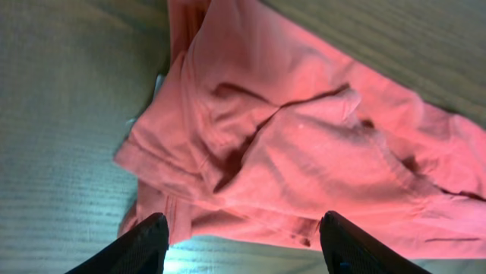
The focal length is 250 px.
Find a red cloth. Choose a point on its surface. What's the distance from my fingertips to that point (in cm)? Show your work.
Where the fingertips would meet: pixel (242, 225), depth ≈ 9.5 cm
Red cloth: pixel (279, 137), depth ≈ 19.8 cm
Ahead = object depth − fingertip depth = 19.8 − 9.5 = 10.3 cm
Right of the fingertips ≈ 2.8 cm
Down from the fingertips ≈ -3.4 cm
Total distance = √(ahead² + right² + down²) = √(10.3² + 2.8² + (-3.4)²) = 11.2 cm
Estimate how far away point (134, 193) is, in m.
0.188
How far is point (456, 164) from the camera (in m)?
0.280
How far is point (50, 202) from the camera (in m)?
0.170
